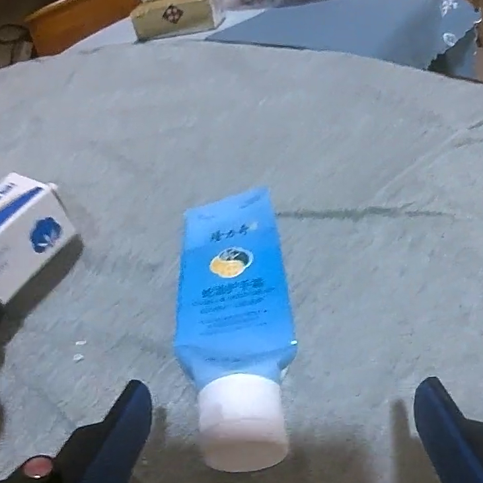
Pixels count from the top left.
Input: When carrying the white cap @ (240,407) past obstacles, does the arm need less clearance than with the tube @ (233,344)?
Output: yes
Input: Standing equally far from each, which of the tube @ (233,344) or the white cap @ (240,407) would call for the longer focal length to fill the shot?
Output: the white cap
